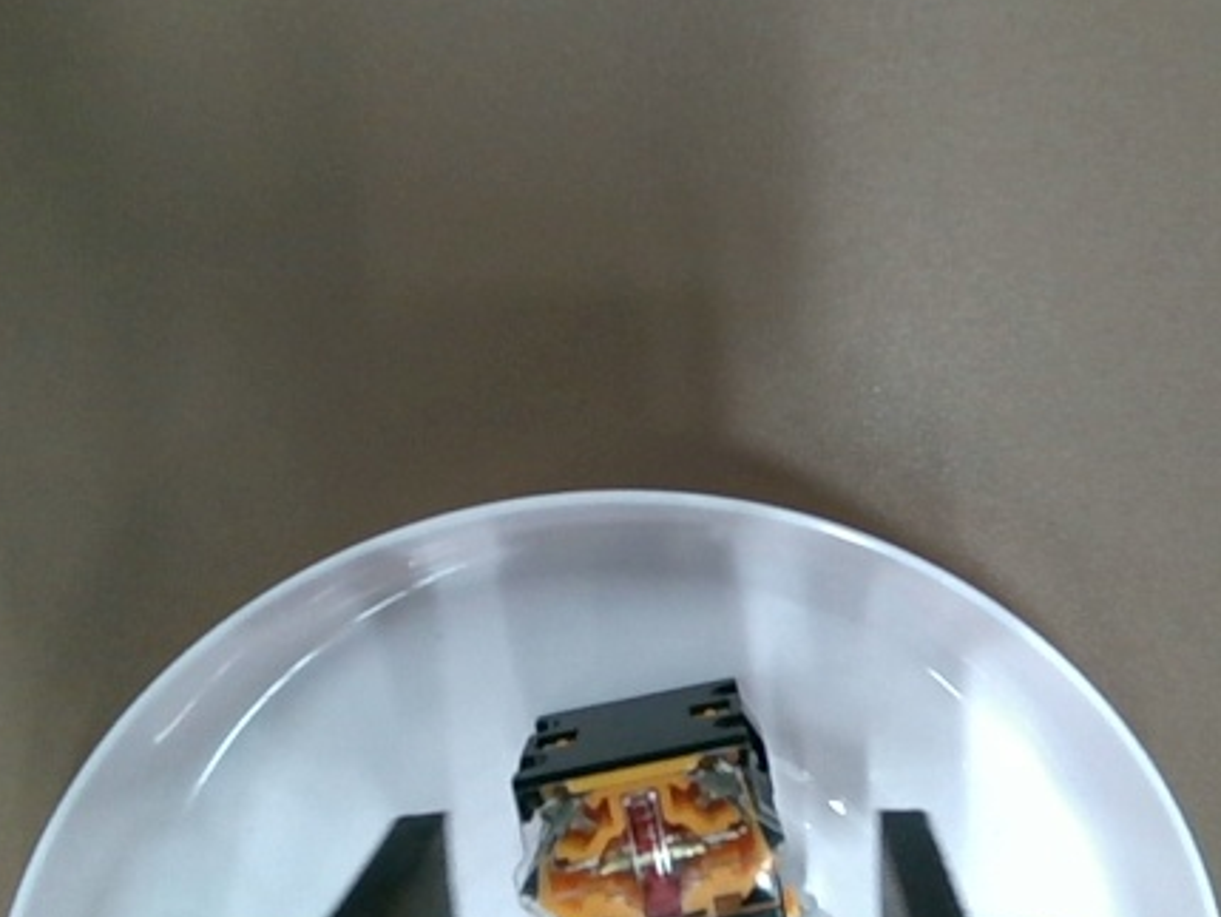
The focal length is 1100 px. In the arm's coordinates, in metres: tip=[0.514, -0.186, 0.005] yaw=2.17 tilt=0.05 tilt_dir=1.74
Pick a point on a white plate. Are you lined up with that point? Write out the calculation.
White plate: pixel (376, 694)
Spot straight below the gripper: (661, 858)
Error right in the picture ≈ -0.043 m
Error up in the picture ≈ 0.024 m
Picture right, in the arm's axes = (cos(yaw), sin(yaw)) = (cos(2.17), sin(2.17)) = (-0.564, 0.826)
Picture up, in the arm's axes = (-sin(yaw), cos(yaw)) = (-0.826, -0.564)
Move = error right × picture right + error up × picture up = -0.043 × (-0.564, 0.826) + 0.024 × (-0.826, -0.564) = (0.004, -0.049) m
New position = tip + move = (0.514, -0.186) + (0.004, -0.049) = (0.518, -0.235) m
Distance to move = √(0.004² + (-0.049)²) = 0.049 m
Lined up (within 0.02 m)? 0.049 ≥ 0.02, so no
